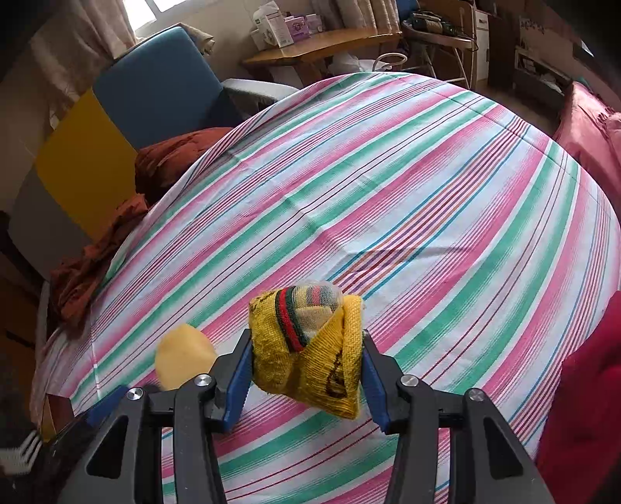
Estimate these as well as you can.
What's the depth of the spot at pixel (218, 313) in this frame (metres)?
0.222 metres
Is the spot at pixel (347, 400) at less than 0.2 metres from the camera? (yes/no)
Yes
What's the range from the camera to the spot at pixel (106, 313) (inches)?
11.1 inches
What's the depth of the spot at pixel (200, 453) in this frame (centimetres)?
4.6 centimetres
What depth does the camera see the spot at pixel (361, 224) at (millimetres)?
218 millimetres
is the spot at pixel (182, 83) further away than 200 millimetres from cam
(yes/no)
Yes
